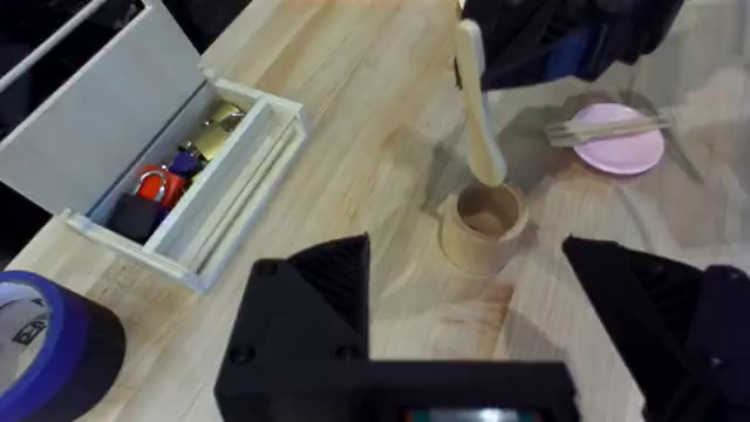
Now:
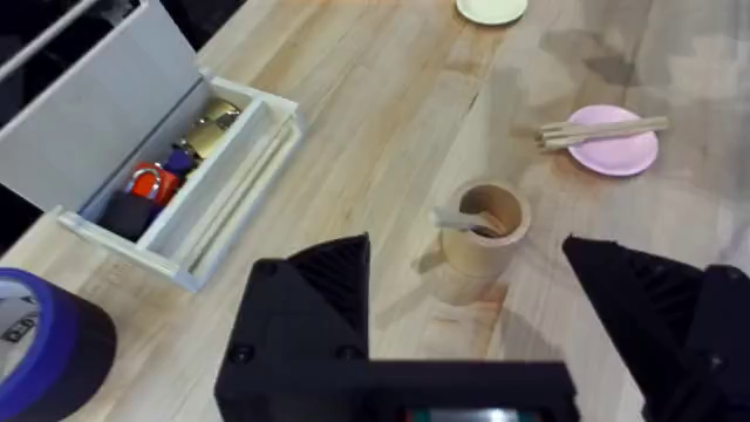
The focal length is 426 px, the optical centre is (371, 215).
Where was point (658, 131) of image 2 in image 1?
[663, 129]
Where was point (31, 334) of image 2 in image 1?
[41, 336]
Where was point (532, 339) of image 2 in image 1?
[537, 339]
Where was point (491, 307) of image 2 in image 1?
[496, 307]
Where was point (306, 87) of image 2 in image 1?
[310, 88]
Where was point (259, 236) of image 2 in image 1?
[265, 237]
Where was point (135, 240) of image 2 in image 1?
[142, 242]
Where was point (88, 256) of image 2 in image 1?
[96, 258]
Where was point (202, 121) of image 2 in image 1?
[207, 123]
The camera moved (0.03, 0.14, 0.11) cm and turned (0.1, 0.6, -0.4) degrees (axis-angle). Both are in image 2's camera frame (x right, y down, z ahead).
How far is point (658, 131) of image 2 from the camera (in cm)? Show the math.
In image 1: (663, 129)
Lens distortion: small
With the camera's turn undone = (663, 129) rotated by (-0.1, -0.6, 0.4) degrees = (657, 132)
Parallax in x = 657 - 658 = -1 px, too small to triangulate
Depth by eye ≈ 39.7 cm
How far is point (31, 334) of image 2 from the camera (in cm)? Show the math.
In image 1: (41, 336)
Lens distortion: small
With the camera's turn undone = (41, 336) rotated by (-0.1, -0.6, 0.4) degrees = (33, 335)
Parallax in x = 33 - 31 = 2 px, too small to triangulate
Depth by eye ≈ 33.6 cm
